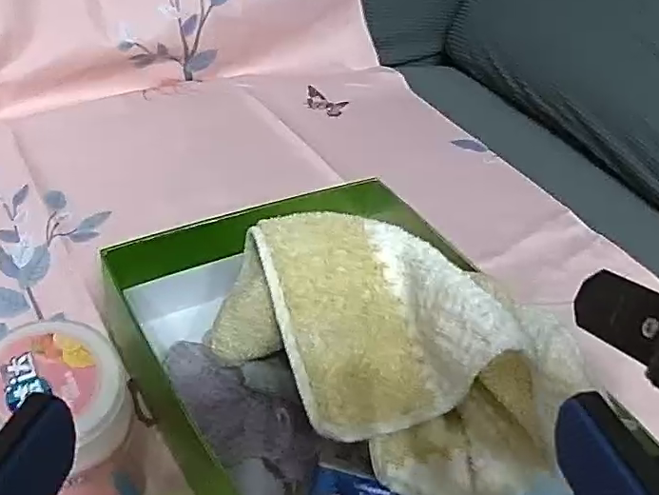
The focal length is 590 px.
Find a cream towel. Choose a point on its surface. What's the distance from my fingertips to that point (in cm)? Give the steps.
Where the fingertips would meet: at (321, 385), depth ≈ 13.1 cm
Cream towel: at (408, 350), depth ≈ 22.9 cm
Forward = object depth - fingertip depth = 22.9 - 13.1 = 9.8 cm
Right of the fingertips ≈ 3.4 cm
Down from the fingertips ≈ 1.2 cm
Straight-line distance = sqrt(forward^2 + right^2 + down^2) = sqrt(9.8^2 + 3.4^2 + 1.2^2) = 10.4 cm
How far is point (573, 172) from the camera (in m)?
0.66
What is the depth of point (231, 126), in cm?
54.7
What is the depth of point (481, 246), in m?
0.49
